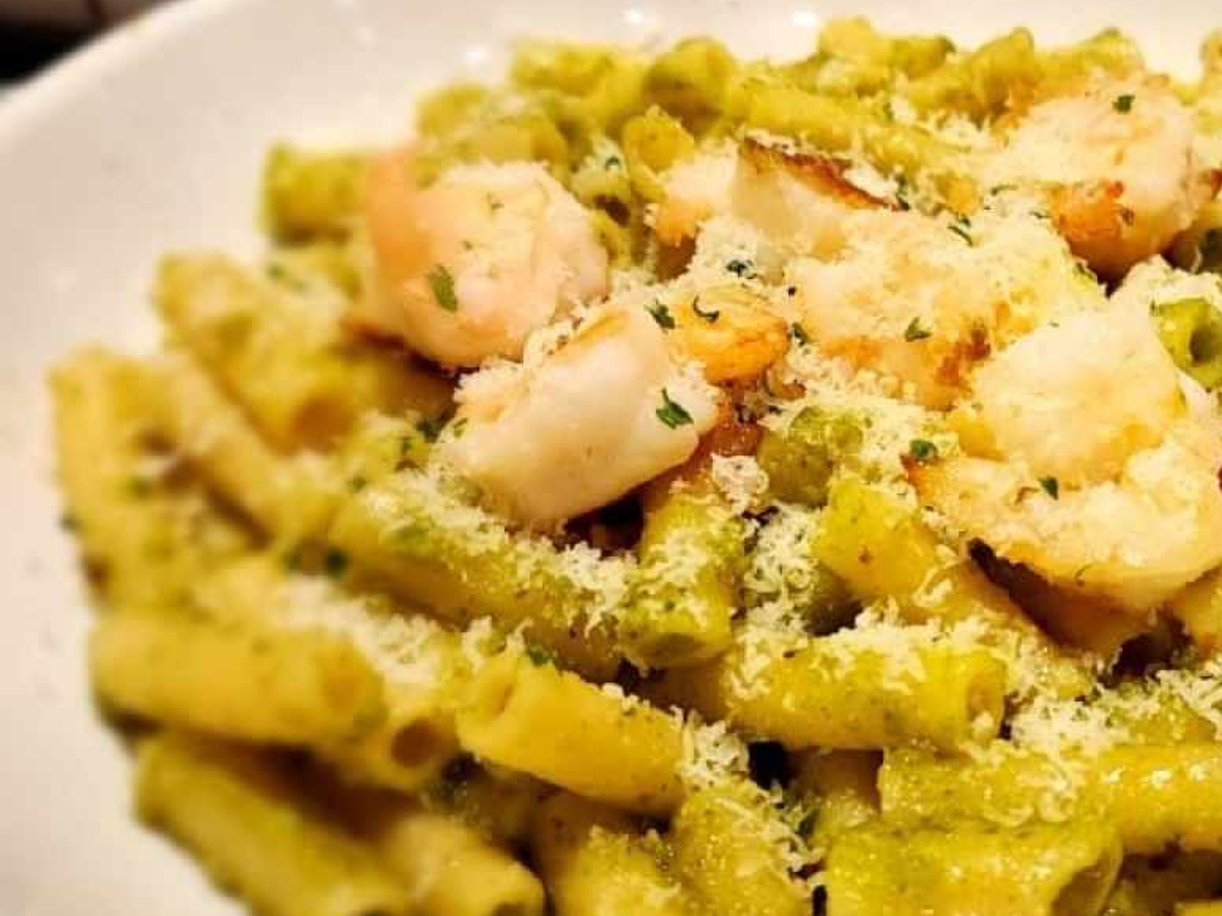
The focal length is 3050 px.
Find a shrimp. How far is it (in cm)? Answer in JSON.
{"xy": [934, 295], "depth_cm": 38.9}
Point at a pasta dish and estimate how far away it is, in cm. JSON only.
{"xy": [888, 554], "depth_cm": 36.8}
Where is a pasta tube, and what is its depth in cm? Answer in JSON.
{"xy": [1082, 789], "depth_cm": 35.5}
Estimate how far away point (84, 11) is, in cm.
52.1
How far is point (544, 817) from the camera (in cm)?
36.4
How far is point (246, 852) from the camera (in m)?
0.350
